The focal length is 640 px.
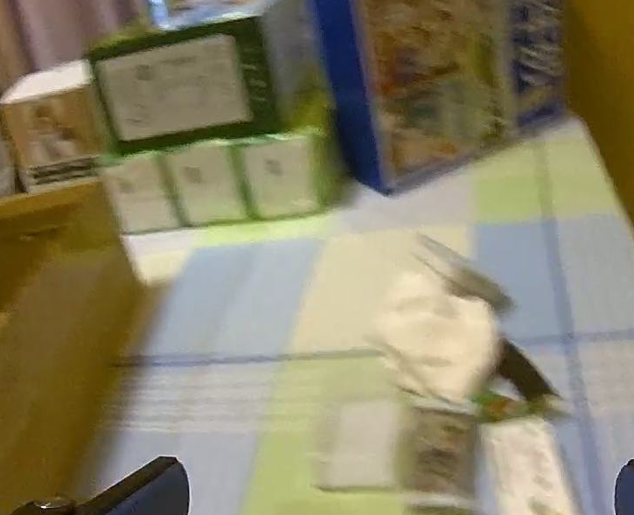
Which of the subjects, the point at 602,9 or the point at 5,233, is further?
the point at 602,9

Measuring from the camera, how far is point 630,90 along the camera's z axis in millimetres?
796

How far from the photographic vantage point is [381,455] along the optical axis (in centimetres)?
41.8

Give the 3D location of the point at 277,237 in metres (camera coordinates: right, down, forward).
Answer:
(-0.041, -0.021, 0.686)

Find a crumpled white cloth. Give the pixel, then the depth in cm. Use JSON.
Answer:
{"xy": [435, 332], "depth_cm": 45.6}

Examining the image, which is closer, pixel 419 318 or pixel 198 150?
pixel 419 318

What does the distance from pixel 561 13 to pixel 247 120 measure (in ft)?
1.296

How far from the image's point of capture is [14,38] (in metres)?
1.677

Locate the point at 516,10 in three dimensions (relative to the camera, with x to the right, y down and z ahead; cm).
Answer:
(21.7, -28.4, 68.1)

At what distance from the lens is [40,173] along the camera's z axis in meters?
0.771

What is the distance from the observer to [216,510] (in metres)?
0.408

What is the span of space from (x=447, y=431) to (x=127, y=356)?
0.309m

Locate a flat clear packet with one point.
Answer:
[361,446]

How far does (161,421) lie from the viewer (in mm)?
493

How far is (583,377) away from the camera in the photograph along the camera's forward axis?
0.434 metres

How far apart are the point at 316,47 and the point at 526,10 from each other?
260 millimetres

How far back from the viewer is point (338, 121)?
72.3 centimetres

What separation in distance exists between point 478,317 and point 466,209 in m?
0.215

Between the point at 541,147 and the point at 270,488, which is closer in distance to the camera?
the point at 270,488
